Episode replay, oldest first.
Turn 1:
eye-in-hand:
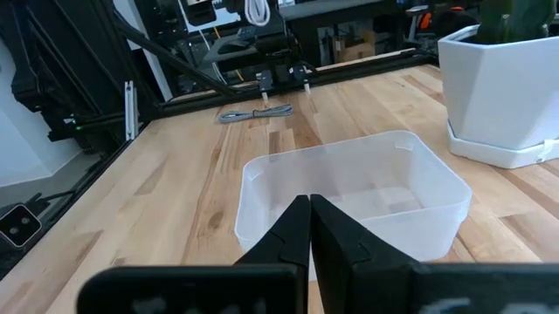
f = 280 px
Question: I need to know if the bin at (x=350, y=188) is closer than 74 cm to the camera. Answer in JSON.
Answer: {"value": true}

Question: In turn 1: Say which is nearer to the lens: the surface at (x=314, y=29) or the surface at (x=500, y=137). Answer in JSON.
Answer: {"value": "surface at (x=500, y=137)"}

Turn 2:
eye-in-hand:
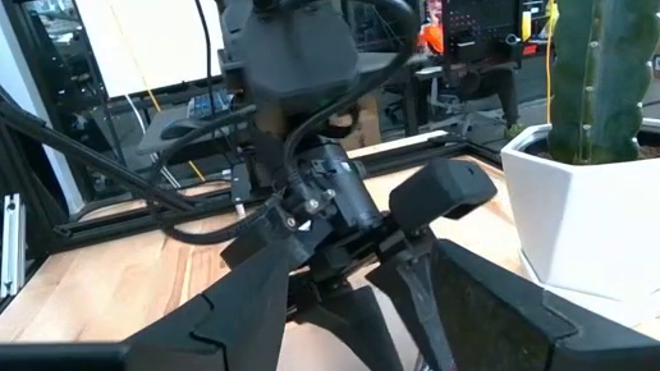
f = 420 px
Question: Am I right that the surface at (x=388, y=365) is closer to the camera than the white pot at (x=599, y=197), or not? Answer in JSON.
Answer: {"value": true}

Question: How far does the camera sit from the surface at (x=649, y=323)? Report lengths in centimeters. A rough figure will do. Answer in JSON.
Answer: {"value_cm": 34}

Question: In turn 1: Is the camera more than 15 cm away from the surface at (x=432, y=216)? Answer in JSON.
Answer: {"value": true}

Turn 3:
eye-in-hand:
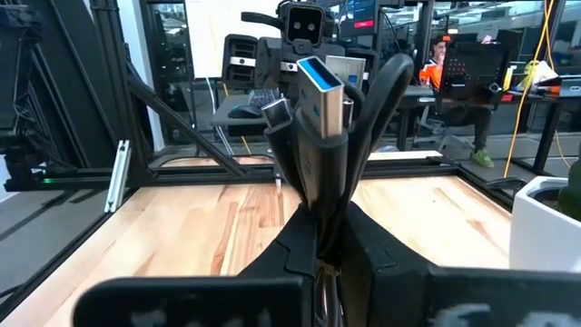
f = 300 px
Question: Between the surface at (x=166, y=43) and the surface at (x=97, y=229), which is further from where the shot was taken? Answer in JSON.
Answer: {"value": "surface at (x=166, y=43)"}

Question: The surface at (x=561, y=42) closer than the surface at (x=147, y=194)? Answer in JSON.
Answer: {"value": false}

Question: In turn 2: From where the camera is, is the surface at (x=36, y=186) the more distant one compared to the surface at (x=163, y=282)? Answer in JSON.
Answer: {"value": true}

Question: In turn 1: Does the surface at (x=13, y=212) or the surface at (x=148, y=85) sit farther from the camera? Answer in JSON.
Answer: {"value": "surface at (x=148, y=85)"}

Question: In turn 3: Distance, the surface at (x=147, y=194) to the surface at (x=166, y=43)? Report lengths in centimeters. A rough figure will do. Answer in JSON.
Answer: {"value_cm": 328}

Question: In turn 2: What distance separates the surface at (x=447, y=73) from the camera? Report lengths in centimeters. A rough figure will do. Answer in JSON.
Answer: {"value_cm": 245}

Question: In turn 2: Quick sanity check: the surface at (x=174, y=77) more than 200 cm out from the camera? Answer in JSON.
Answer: {"value": true}

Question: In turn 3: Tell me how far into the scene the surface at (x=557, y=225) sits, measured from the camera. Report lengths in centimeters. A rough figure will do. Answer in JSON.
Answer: {"value_cm": 26}

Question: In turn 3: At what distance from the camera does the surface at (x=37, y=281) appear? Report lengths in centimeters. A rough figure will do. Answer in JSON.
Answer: {"value_cm": 39}

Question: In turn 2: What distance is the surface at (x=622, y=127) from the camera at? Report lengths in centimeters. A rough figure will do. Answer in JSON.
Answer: {"value_cm": 32}

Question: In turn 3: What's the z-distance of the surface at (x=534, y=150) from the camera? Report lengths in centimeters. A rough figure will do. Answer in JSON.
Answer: {"value_cm": 322}

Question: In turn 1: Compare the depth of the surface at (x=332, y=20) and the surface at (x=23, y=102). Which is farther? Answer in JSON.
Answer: {"value": "surface at (x=332, y=20)"}

